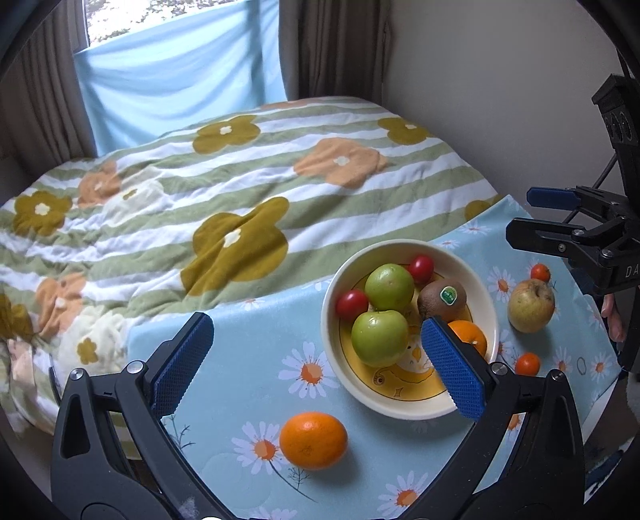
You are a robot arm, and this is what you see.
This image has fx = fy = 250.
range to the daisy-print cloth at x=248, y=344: 9.3 in
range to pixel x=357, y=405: 7.9 in
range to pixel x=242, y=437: 6.9 in
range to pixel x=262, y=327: 9.8 in
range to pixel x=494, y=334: 8.1 in
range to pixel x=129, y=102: 32.3 in
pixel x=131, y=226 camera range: 22.1 in
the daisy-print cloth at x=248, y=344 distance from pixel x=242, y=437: 4.0 in
